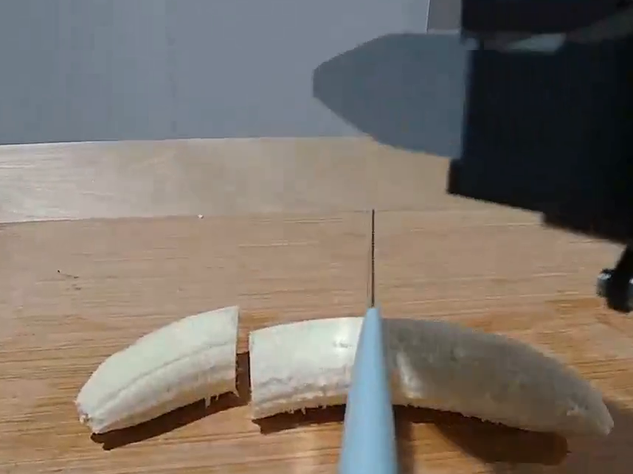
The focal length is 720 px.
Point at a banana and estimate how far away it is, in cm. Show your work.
Location: (183, 363)
Edge pixels: (77, 400), (237, 344)
Size in the image = sqrt((237 - 77)^2 + (400 - 344)^2) = 170 px
Actual size: about 5.0 cm
Depth = focal length * actual size / size in the image = 720 * 5.0 / 170 = 21.2 cm
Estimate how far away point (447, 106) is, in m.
0.142
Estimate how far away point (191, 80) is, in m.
1.398
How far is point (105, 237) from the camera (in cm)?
32.8
